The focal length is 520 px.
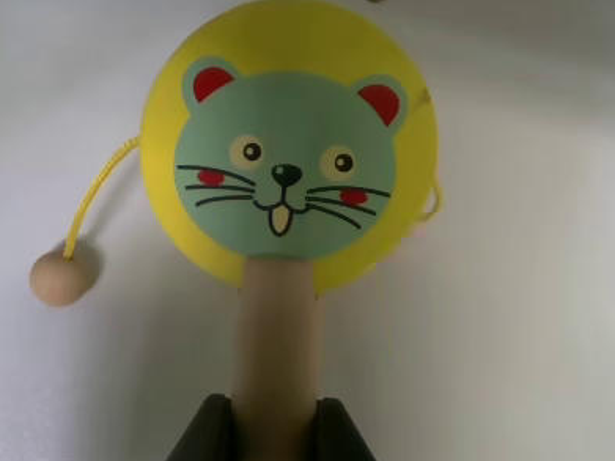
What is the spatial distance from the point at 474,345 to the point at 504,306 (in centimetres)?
1.3

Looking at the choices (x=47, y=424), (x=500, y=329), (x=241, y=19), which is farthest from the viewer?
(x=500, y=329)

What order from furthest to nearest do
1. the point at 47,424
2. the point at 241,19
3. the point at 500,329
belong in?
the point at 500,329, the point at 47,424, the point at 241,19

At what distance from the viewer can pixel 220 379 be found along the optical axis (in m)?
0.12

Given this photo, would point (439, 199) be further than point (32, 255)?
Yes

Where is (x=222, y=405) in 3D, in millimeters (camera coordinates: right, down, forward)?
(-15, 30, 86)

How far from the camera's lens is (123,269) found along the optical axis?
11.5cm

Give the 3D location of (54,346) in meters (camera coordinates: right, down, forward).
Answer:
(-0.056, 0.026, 0.108)

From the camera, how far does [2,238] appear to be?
111 mm

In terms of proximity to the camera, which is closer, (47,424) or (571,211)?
(47,424)

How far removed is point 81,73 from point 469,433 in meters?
0.13

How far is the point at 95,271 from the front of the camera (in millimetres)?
114

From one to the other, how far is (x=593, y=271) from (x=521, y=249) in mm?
21

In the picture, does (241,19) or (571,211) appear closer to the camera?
(241,19)

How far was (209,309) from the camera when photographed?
0.12 m

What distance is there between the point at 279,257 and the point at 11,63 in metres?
0.09

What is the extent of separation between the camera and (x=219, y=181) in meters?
0.09

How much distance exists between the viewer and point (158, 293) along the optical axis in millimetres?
116

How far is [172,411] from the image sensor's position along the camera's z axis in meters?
0.11

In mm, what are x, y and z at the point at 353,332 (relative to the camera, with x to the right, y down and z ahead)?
(11, 25, 124)

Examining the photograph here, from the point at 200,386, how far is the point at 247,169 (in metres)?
0.06

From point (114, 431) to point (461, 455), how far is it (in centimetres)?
8.1

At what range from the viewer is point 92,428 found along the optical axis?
10.7cm
